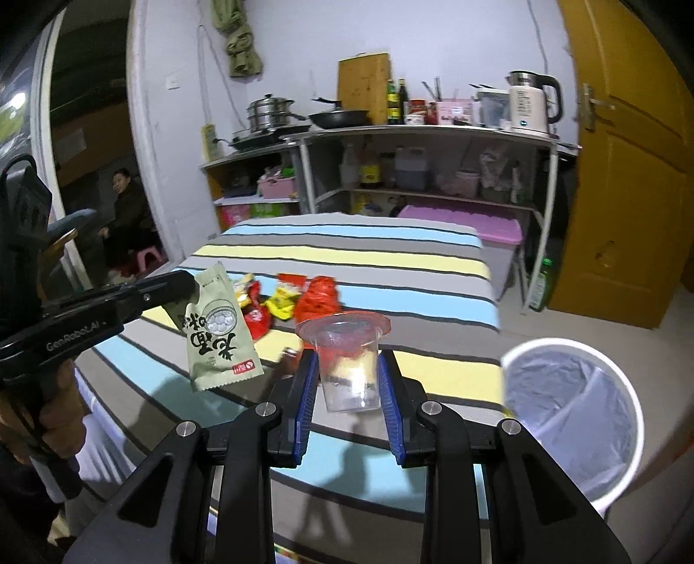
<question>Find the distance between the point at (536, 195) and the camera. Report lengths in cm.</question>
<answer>95.2 cm</answer>
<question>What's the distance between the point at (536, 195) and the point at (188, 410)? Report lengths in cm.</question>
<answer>140.0 cm</answer>
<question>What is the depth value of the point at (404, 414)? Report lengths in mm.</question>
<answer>76 mm</answer>
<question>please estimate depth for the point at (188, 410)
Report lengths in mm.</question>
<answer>212 mm</answer>
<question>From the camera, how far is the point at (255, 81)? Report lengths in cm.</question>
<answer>134.0 cm</answer>
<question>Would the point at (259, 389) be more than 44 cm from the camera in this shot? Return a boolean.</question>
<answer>false</answer>
